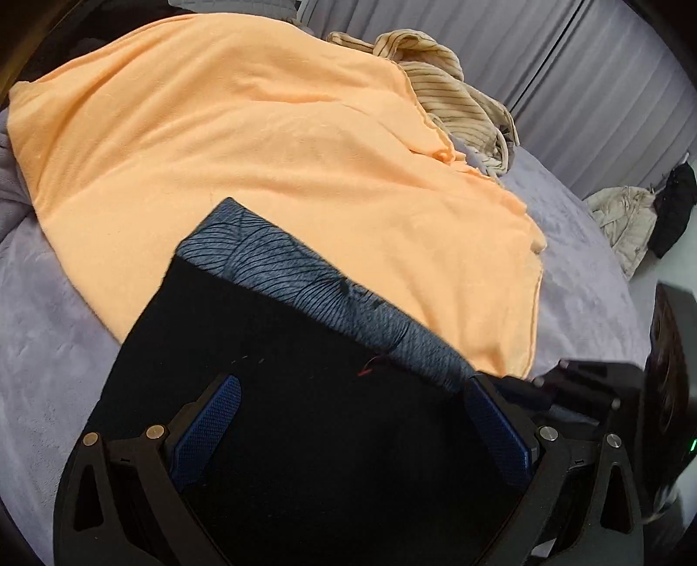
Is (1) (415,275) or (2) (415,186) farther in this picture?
(2) (415,186)

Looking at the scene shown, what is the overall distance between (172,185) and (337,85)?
0.264 metres

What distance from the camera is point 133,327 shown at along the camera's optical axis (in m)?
0.125

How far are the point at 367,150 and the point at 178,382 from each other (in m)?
0.274

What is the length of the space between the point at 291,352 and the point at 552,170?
187.4 centimetres

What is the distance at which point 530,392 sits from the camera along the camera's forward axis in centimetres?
13.2

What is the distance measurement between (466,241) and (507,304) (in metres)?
0.077

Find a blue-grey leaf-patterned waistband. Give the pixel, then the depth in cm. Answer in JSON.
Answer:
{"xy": [283, 261], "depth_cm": 16.6}

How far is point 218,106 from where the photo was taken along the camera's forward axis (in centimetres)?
20.7

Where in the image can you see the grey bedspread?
(39, 327)

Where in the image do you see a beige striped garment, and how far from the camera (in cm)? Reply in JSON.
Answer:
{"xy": [449, 92], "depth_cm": 44.8}

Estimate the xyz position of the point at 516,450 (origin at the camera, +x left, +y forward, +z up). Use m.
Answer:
(-0.051, 0.060, -0.047)

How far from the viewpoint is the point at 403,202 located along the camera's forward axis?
258mm

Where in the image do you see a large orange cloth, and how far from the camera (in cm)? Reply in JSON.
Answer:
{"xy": [262, 131], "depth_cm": 21.9}

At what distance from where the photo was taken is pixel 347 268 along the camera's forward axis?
0.209 m

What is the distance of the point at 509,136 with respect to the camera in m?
0.568

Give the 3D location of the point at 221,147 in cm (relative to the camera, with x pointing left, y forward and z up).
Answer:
(12.3, 20.7, 14.3)

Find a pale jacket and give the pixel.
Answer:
[627,218]

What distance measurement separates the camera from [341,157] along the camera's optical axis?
0.828ft

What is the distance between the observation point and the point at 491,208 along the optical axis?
30.9 centimetres

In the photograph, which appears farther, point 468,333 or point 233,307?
point 468,333

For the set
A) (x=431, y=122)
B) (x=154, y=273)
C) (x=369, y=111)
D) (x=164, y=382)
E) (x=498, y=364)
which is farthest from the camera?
(x=431, y=122)
